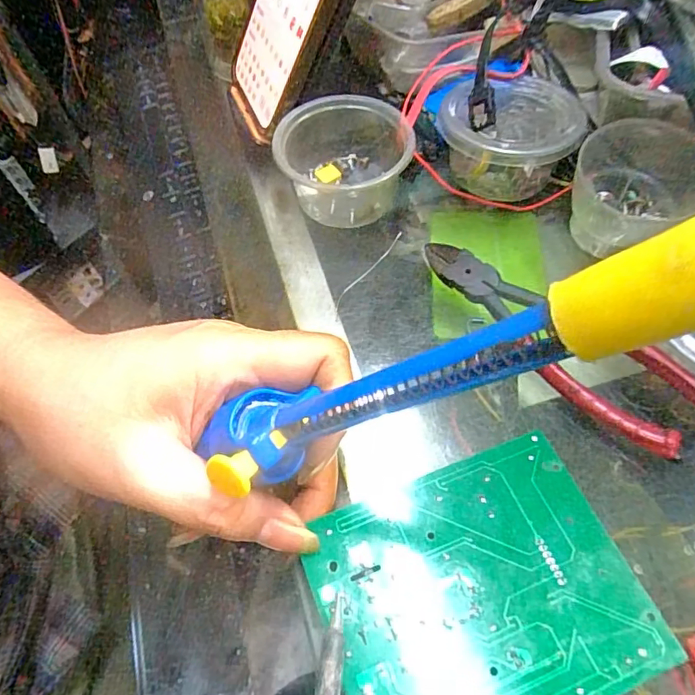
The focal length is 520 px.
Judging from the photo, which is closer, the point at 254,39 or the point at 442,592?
the point at 442,592

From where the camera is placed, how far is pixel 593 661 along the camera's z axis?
7.04 inches

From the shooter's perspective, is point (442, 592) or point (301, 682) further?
point (301, 682)

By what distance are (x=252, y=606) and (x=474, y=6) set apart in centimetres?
39.3

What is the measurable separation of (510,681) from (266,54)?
339 millimetres

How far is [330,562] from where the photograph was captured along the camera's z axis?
196 millimetres

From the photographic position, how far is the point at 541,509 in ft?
0.685

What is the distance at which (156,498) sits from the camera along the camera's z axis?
0.183m

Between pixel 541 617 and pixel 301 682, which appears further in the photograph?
pixel 301 682

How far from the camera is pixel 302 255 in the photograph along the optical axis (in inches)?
12.01

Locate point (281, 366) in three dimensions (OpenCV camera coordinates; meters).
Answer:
(-0.024, 0.007, 0.191)

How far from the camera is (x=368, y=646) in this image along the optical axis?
0.182 meters

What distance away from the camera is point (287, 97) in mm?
303

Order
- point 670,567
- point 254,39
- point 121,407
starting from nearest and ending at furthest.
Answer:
point 121,407 → point 670,567 → point 254,39

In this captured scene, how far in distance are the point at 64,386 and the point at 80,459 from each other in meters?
0.028

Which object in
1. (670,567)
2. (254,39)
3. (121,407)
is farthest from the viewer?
(254,39)

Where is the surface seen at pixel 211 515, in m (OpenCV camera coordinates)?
(-0.048, 0.059, 0.182)

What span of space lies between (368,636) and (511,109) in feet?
0.907

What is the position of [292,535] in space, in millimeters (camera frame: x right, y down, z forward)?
(-20, 69, 191)

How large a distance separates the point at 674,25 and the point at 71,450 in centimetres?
36.5

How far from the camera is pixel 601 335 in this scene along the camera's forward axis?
10.1 centimetres

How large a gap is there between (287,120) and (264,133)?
2.5 cm

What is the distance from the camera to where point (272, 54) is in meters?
0.309
